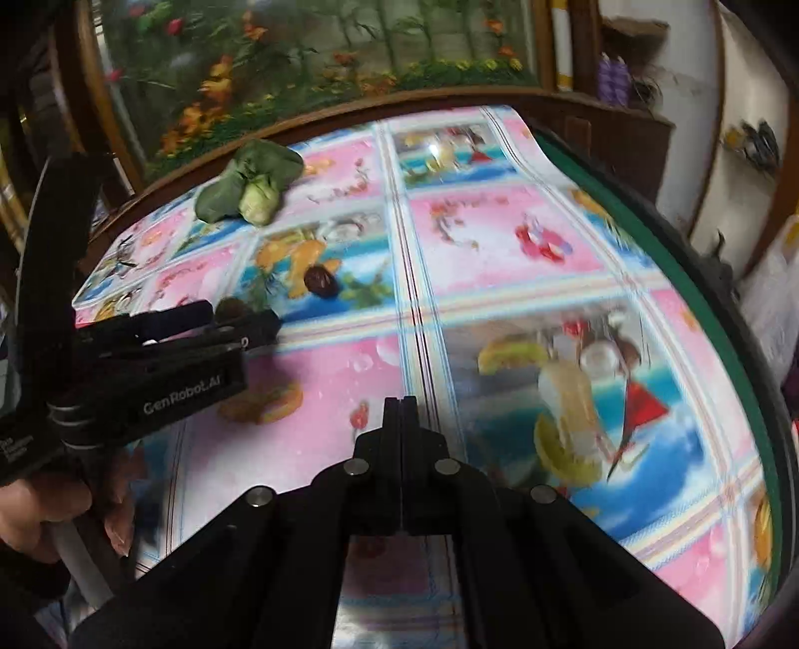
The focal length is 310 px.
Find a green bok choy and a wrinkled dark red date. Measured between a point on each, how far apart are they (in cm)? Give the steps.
Green bok choy: pixel (250, 187), depth ≈ 24.7 cm
Wrinkled dark red date: pixel (320, 282), depth ≈ 17.4 cm
Gap across the image ≈ 14.3 cm
Depth gap = 24.7 - 17.4 = 7.3 cm
Straight-line distance = √(gap across the image² + depth gap²) = √(14.3² + 7.3²) = 16.1 cm
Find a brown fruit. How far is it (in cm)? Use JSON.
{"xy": [231, 307], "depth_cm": 16.8}
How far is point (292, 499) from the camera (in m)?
0.068
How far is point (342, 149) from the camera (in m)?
0.314
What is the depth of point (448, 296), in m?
0.166
